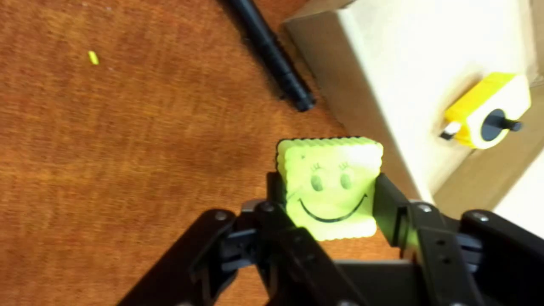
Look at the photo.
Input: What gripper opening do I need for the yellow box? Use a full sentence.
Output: In reality, the yellow box is 45 mm wide.
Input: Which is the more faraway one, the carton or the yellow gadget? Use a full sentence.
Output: Of the carton and the yellow gadget, the more remote from the camera is the yellow gadget.
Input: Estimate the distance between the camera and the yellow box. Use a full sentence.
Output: The yellow box has a depth from the camera of 148 mm.
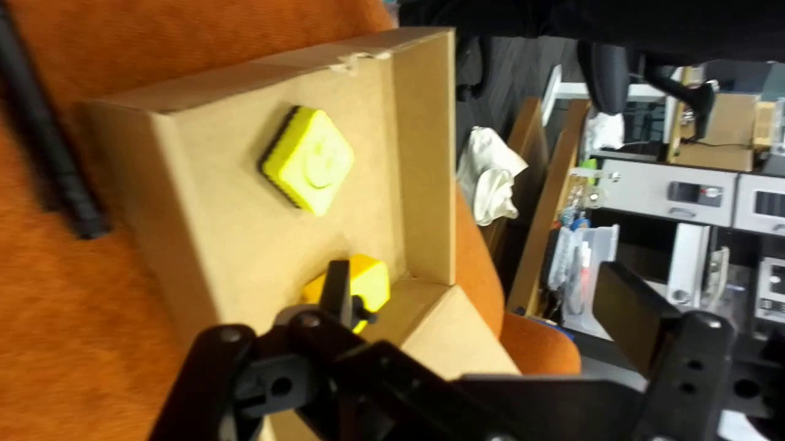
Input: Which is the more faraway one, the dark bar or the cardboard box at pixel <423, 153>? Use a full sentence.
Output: Of the dark bar and the cardboard box at pixel <423, 153>, the more remote from the camera is the cardboard box.
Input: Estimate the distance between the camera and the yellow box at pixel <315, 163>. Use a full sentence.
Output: The yellow box at pixel <315, 163> has a depth from the camera of 282 mm.
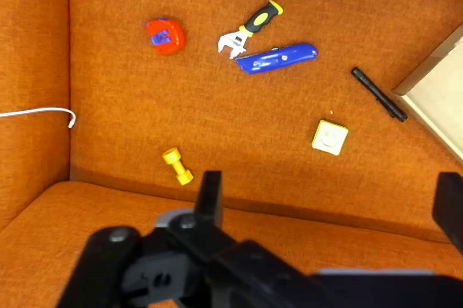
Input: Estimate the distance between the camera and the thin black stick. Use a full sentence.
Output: The thin black stick has a depth from the camera of 682 mm.
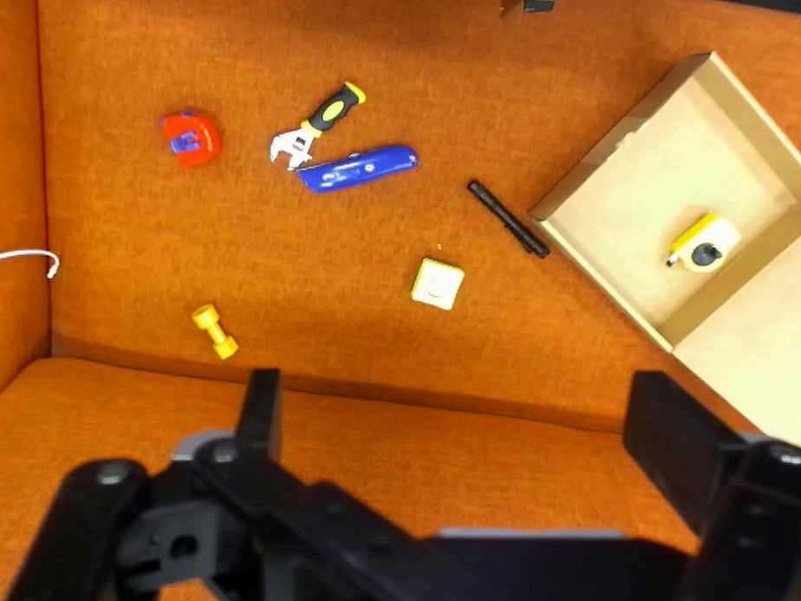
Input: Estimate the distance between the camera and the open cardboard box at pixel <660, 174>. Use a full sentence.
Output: The open cardboard box at pixel <660, 174> has a depth from the camera of 763 mm.
